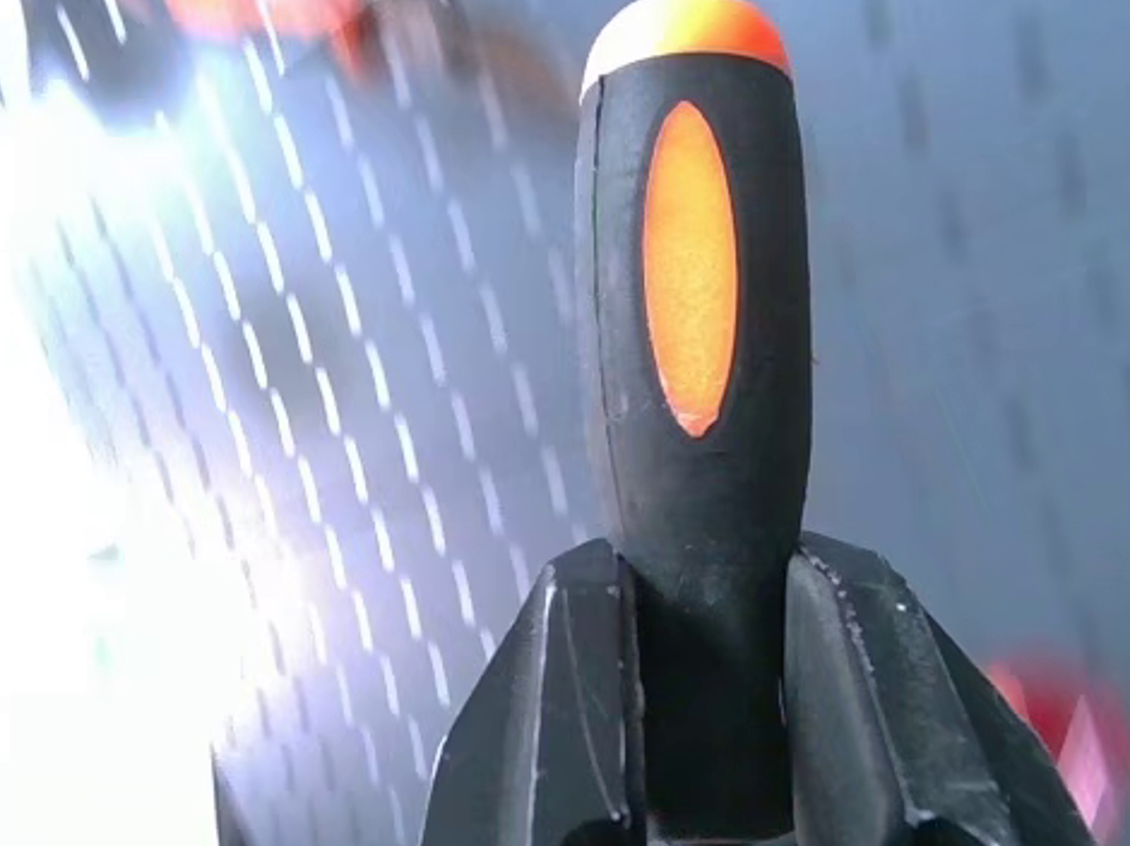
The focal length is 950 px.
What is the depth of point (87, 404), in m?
0.369
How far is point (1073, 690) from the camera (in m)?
0.217
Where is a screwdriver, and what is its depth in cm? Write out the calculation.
Location: (688, 364)
Edge pixels: (603, 515), (800, 509)
Span in the image = √((800 - 603)² + (515 - 509)²) = 197 px
Real span ≈ 2.0 cm
Distance from the camera = focal length · real span / span in the image = 950 · 2.0 / 197 = 9.6 cm
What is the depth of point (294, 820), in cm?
38.1
